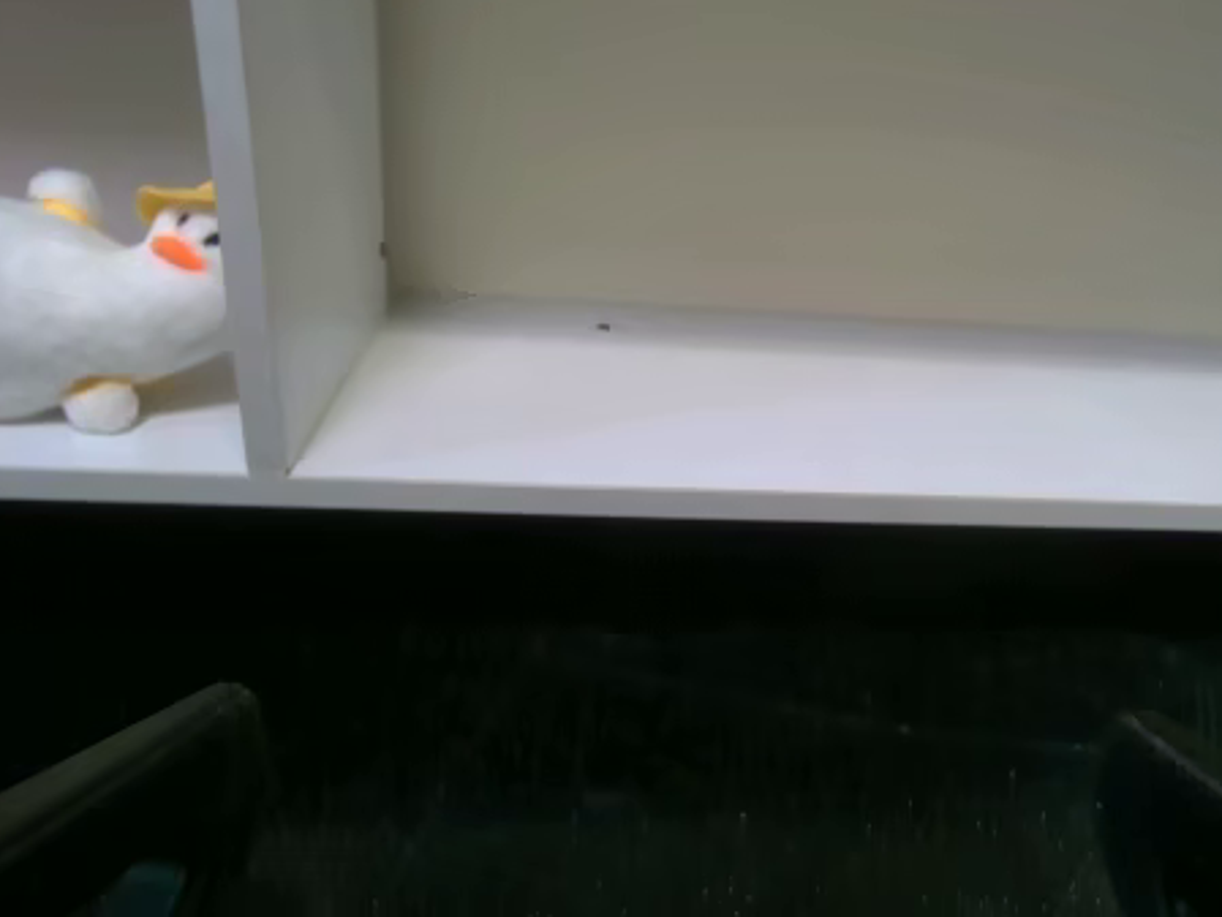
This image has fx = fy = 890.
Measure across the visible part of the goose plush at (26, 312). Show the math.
Real span ≈ 8.8 cm
Edges: (17, 416), (39, 175)
Apparent span = √((39 − 17)² + (416 − 175)²) = 242 px
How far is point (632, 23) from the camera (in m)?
0.429
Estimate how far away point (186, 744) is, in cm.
8.1
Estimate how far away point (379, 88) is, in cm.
43.2
